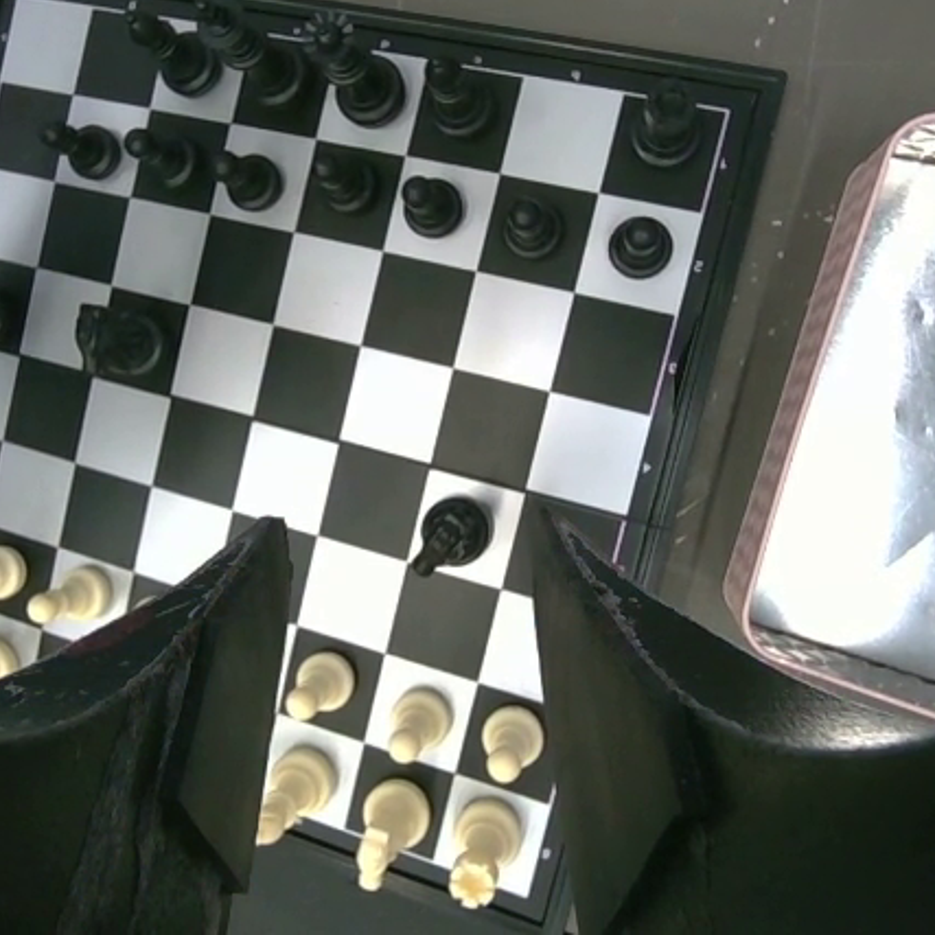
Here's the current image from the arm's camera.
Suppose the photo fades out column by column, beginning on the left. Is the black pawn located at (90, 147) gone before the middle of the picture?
yes
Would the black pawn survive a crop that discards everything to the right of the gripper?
yes
